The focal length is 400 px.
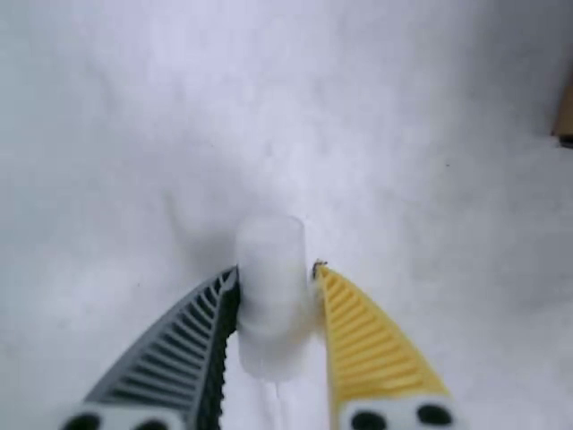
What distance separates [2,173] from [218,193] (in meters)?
0.083

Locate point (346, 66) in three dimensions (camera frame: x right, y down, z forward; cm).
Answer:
(2.1, -5.3, 14.4)

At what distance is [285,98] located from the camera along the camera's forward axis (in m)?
0.146

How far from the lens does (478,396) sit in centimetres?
16.0

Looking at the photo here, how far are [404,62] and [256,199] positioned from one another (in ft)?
0.236

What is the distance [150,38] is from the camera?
0.145 meters

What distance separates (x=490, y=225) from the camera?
0.493 ft

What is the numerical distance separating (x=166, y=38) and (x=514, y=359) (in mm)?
178

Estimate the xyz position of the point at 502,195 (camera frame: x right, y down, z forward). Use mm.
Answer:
(79, -7, 148)

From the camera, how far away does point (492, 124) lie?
0.145 meters

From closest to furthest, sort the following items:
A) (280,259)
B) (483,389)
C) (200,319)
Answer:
(200,319)
(280,259)
(483,389)

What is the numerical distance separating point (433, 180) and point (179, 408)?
0.373 ft

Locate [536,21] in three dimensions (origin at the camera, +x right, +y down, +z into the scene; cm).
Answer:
(8.7, -6.7, 14.0)

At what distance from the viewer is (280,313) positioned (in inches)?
5.03

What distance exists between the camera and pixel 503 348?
157 mm

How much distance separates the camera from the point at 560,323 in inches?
6.08

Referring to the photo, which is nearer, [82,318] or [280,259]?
[280,259]

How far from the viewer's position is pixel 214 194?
15.2cm

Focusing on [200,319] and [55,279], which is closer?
[200,319]

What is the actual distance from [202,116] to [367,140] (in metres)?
0.061

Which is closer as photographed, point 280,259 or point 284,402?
point 280,259

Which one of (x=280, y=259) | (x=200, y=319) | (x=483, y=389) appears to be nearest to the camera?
(x=200, y=319)

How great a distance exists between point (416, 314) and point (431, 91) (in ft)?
0.272
